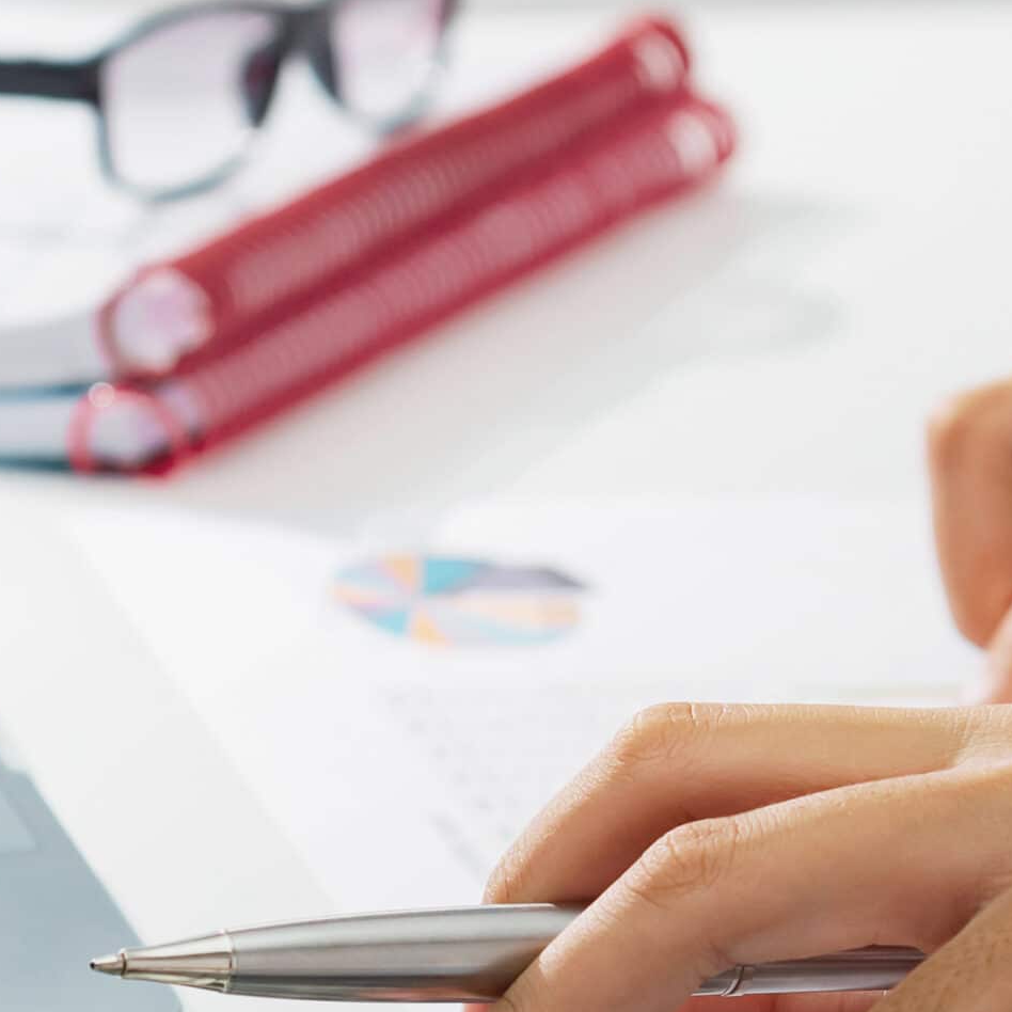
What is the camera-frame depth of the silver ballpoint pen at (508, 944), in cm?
100.5
